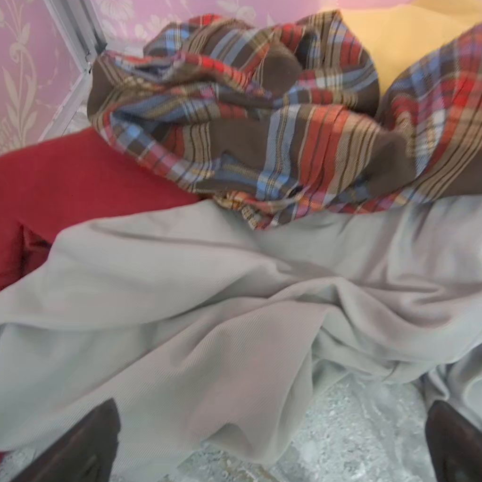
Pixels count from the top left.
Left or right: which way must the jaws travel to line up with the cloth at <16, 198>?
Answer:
From what I can see, left.
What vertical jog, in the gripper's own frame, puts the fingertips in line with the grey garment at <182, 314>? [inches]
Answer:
Shift 1.3 inches down.
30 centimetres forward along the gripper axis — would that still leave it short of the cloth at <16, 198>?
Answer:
No
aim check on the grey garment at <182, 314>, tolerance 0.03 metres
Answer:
No
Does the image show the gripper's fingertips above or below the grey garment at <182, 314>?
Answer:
The gripper's fingertips appear below the grey garment at <182, 314> in the image.
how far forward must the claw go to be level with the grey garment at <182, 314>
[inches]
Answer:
3.5 inches forward.
